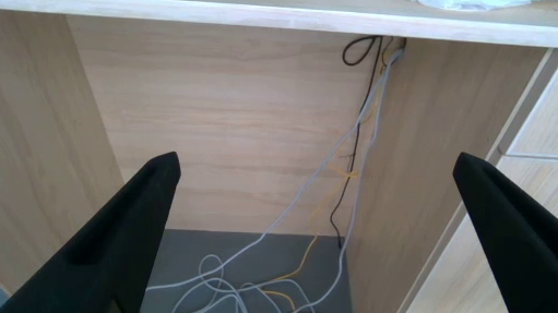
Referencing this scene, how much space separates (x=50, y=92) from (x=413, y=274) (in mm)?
817

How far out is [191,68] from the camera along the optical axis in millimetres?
889

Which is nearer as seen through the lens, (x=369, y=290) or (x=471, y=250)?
(x=471, y=250)

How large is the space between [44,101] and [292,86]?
537mm

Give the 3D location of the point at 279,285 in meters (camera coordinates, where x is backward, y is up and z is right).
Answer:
(-1.118, -0.409, -0.001)

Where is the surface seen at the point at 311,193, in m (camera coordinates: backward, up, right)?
(-1.117, -0.117, 0.101)

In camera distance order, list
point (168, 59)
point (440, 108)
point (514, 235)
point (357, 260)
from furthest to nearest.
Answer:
point (357, 260)
point (168, 59)
point (440, 108)
point (514, 235)

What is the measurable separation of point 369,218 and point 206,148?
1.621ft

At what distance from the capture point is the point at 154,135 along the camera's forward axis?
1019 millimetres

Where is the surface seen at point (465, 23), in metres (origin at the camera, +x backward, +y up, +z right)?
(-0.291, 0.108, 0.151)

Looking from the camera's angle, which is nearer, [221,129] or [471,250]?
[471,250]

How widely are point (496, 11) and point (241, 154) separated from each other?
30.94 inches

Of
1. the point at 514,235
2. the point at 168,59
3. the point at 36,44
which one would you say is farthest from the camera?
the point at 168,59

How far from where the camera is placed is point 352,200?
1.119 m

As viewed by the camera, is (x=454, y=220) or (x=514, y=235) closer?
(x=514, y=235)

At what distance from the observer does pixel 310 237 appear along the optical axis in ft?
4.057

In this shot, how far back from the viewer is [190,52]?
0.866m

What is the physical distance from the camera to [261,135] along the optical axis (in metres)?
1.003

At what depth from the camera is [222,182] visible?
1.122m

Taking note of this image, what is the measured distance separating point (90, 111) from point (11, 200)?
0.310m

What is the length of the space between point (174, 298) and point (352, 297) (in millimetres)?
547

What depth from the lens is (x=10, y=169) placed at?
2.223ft

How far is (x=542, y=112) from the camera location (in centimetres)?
37.9
